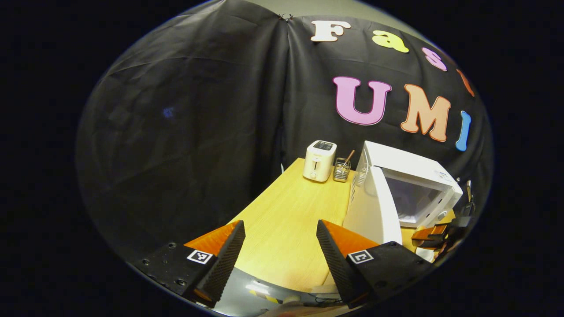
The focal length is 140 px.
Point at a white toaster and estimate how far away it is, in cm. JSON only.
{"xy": [320, 160], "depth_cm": 57.7}
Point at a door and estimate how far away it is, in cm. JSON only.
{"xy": [372, 208], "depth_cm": 20.2}
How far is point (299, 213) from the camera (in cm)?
43.8
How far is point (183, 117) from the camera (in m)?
0.352
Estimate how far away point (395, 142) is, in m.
0.568
